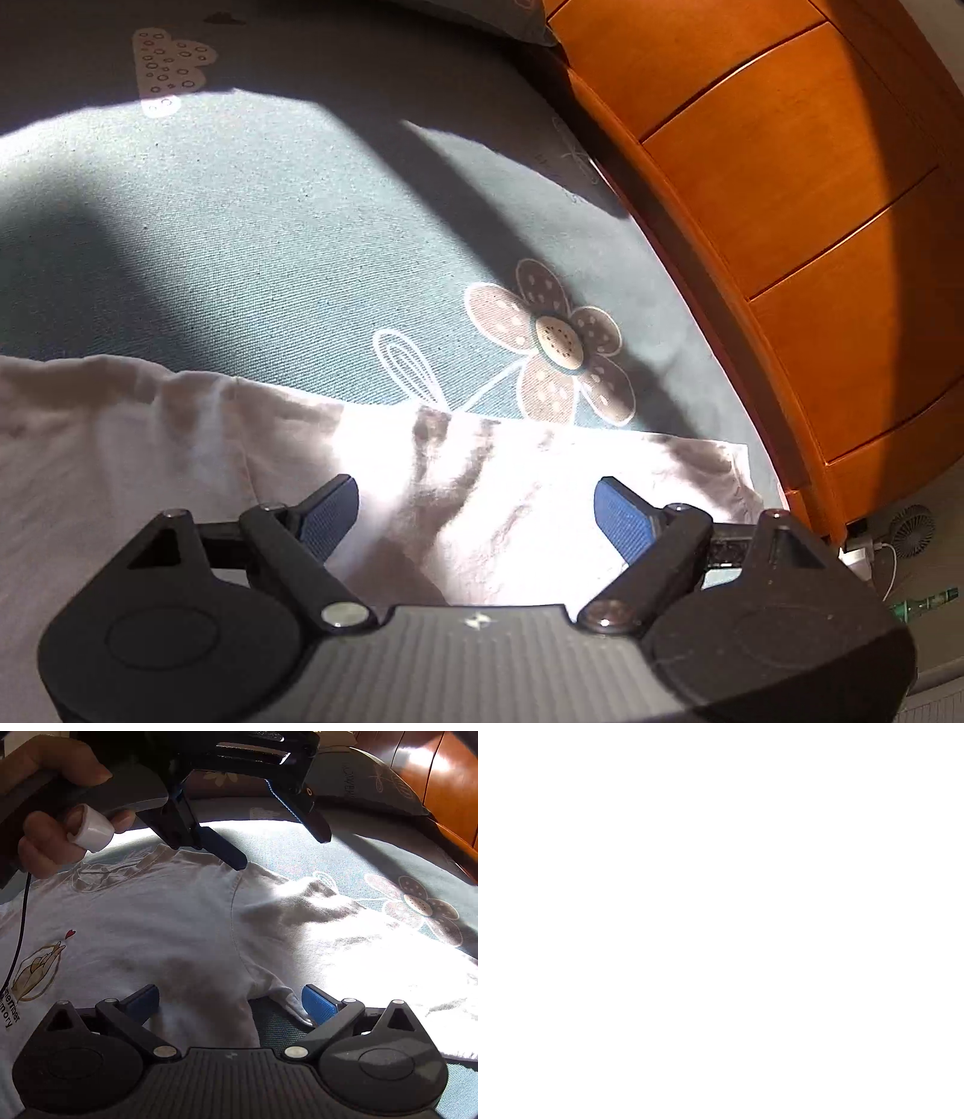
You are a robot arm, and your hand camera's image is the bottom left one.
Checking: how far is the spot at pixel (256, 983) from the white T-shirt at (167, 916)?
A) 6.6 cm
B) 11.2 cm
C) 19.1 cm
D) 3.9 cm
B

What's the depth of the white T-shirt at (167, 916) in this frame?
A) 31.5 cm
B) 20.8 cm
B

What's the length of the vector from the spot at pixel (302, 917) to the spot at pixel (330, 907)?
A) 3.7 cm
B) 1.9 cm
A

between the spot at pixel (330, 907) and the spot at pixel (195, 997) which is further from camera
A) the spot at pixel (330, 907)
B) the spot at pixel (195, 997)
A

